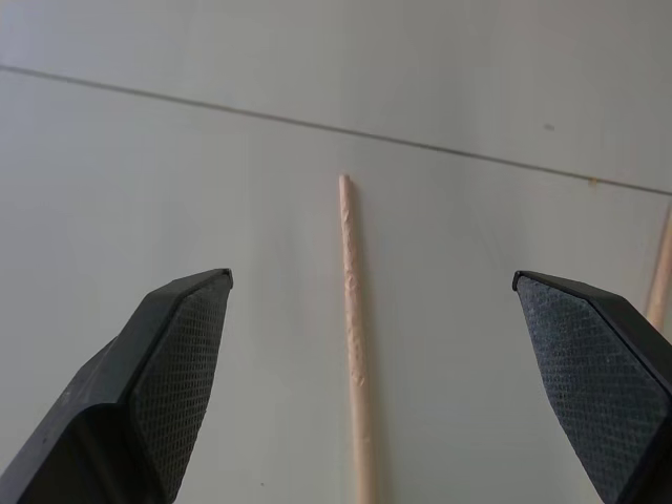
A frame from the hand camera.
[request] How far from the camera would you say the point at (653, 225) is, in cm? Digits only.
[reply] 19.7
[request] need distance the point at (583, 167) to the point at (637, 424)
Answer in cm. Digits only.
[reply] 17.1
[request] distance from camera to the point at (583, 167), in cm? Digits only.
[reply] 19.9
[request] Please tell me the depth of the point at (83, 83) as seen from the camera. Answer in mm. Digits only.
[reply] 187
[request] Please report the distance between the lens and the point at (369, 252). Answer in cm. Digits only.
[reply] 17.8
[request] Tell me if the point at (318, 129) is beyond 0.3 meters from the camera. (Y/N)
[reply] N
